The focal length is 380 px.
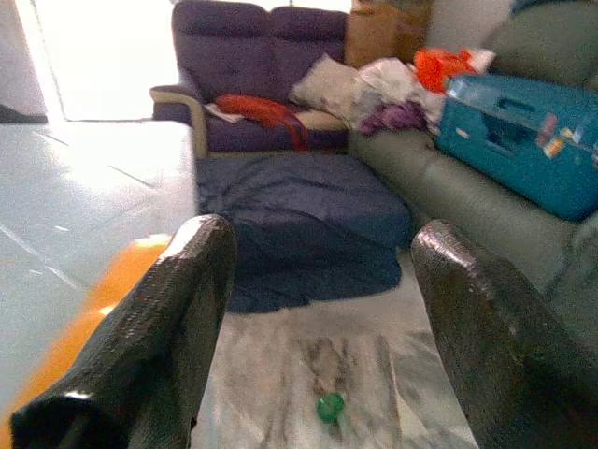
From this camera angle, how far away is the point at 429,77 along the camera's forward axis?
49.03 inches

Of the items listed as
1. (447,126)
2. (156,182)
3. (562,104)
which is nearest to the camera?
(156,182)

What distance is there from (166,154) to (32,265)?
0.694 feet

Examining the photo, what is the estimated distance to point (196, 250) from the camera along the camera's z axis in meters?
0.08

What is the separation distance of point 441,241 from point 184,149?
1.326 ft

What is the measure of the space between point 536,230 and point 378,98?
0.81 m

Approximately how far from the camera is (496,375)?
6.4 cm

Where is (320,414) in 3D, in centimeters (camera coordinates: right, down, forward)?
(5.5, 45.7, 88.4)

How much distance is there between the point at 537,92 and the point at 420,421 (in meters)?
0.83

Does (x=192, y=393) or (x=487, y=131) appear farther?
(x=487, y=131)

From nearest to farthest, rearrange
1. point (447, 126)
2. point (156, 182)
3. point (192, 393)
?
1. point (192, 393)
2. point (156, 182)
3. point (447, 126)

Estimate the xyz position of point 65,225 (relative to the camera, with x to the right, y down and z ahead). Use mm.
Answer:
(-177, 4, 287)

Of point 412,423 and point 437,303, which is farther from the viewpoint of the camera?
point 412,423

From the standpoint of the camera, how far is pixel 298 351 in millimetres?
1047

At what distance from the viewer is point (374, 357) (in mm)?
1046

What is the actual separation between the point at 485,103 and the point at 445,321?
39.74 inches

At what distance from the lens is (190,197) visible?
1.115 feet

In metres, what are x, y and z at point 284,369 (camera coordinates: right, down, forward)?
(-0.035, 0.391, 0.994)

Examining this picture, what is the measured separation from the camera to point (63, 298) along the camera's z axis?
218 millimetres

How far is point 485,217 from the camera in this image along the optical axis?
94.7 centimetres

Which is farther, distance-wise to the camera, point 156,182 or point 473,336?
point 156,182

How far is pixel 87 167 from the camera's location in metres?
0.39

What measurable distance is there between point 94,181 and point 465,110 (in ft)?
3.13
